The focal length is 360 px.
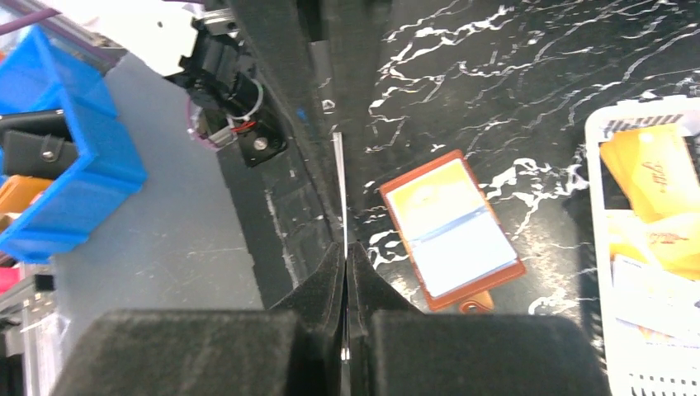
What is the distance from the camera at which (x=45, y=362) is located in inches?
22.93

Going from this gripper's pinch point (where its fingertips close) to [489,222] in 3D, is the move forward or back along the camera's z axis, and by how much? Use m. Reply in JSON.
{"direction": "forward", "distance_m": 0.229}

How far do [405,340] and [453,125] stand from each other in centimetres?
42.5

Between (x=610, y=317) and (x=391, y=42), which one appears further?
(x=391, y=42)

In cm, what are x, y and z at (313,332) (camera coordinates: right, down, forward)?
(-0.4, 1.6, 4.3)

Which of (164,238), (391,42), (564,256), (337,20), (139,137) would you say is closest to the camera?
(337,20)

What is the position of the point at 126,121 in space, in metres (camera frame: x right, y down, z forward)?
(-0.399, -0.143, 0.632)

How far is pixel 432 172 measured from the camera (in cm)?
41.3

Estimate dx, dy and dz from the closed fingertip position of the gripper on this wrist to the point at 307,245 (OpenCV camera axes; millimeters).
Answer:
(-54, 38, 315)

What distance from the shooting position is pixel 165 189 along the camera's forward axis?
56.7 centimetres

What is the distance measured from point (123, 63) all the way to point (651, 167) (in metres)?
0.822

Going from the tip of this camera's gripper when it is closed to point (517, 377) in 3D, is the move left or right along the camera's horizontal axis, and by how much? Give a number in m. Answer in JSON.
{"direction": "right", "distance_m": 0.016}

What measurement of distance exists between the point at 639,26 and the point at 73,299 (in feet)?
2.871

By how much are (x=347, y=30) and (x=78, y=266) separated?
2.294 ft

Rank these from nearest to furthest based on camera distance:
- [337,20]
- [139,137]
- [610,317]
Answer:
1. [337,20]
2. [610,317]
3. [139,137]

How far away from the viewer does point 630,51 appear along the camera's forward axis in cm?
37.7

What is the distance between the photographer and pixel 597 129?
0.341 m

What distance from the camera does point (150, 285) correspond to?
53.8 cm

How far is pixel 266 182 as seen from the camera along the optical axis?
0.502 metres

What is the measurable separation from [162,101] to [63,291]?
365mm

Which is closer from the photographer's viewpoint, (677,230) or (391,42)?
(677,230)

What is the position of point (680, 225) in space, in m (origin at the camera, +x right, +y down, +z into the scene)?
(0.301, 0.022, 0.323)

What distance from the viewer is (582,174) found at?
0.370 m

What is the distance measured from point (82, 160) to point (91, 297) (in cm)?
24.1

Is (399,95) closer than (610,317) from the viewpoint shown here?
No

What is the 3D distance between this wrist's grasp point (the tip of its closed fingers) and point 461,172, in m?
0.287

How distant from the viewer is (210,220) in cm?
52.3
